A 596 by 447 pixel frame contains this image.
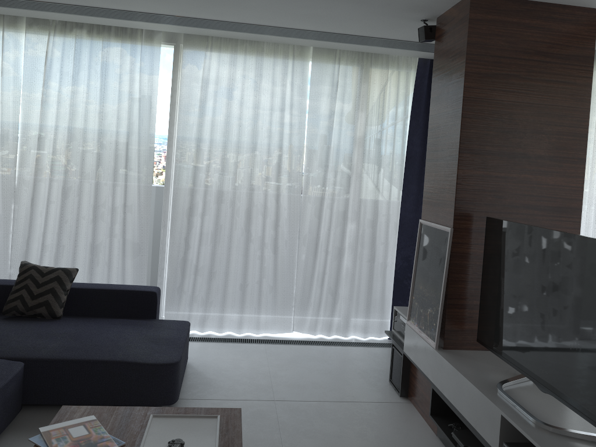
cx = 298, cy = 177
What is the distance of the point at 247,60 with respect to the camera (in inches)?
176

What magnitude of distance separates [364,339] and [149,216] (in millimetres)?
2190

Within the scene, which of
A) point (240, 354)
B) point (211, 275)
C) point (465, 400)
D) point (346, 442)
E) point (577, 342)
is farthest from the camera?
point (211, 275)

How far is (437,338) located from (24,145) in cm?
356

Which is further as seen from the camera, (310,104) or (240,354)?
(310,104)

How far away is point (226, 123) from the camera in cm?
440

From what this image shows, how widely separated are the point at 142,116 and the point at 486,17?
284 cm

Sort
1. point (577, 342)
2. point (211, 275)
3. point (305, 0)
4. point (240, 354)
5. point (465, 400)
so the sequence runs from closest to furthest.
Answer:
point (577, 342)
point (465, 400)
point (305, 0)
point (240, 354)
point (211, 275)

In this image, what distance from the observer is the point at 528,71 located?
9.79ft

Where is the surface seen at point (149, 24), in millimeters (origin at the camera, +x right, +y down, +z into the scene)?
(-1190, -1228, 4129)

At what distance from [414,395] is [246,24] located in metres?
2.87

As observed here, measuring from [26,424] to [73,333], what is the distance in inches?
23.9

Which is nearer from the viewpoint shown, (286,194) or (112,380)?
(112,380)

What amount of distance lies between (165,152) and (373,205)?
1911 millimetres

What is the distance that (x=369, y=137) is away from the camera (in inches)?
183

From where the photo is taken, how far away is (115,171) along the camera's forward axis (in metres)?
4.37

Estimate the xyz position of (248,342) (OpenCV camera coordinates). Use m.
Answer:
(-0.41, 1.38, 4.31)

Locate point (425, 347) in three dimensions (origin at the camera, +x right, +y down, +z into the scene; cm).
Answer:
(76, 102, 308)

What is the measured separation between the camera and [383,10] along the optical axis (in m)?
3.36

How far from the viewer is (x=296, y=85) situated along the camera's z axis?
178 inches

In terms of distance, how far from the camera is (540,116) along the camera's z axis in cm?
300

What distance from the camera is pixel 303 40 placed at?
4.27 m

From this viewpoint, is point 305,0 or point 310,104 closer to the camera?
point 305,0
